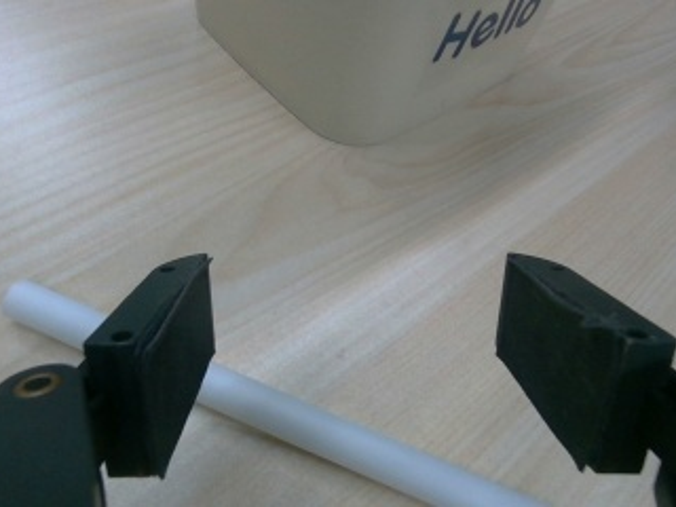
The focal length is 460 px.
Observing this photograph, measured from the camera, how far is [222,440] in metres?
0.133

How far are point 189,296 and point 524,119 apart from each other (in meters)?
0.214

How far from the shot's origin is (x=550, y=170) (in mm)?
223

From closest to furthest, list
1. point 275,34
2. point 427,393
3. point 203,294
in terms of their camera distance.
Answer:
point 203,294 → point 427,393 → point 275,34

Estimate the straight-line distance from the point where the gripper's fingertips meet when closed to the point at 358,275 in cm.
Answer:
5.8

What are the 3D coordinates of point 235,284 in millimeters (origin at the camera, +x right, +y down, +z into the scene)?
(-36, 11, 161)

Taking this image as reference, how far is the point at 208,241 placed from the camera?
169 mm

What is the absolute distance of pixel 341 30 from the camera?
165mm

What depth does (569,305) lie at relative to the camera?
0.260 ft

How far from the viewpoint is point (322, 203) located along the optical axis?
0.615 ft

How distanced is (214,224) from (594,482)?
15.4 centimetres

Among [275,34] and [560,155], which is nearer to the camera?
[275,34]

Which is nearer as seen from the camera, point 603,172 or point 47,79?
point 47,79

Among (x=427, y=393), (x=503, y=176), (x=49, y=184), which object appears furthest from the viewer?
(x=503, y=176)

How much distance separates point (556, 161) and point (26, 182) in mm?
233

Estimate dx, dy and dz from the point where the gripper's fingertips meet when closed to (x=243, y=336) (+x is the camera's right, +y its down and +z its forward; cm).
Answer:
(-3.7, 2.0, 3.7)

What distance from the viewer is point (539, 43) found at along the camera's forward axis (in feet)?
0.935

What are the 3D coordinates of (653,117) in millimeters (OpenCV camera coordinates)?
(177, -77, 262)

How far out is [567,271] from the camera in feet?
0.300

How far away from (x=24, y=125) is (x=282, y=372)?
150mm

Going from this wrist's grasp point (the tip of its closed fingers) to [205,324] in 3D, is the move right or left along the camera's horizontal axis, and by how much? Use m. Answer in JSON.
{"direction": "left", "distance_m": 0.034}

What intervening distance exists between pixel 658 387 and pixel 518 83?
0.228 metres

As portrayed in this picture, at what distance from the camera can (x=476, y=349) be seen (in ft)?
0.534

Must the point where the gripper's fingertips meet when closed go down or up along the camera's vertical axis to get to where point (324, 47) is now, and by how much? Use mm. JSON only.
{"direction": "up", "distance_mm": 86}

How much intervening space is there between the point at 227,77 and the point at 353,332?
0.468ft

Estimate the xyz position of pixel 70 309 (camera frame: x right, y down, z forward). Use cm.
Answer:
(-8.1, 1.7, 13.6)

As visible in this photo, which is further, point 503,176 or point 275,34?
point 503,176
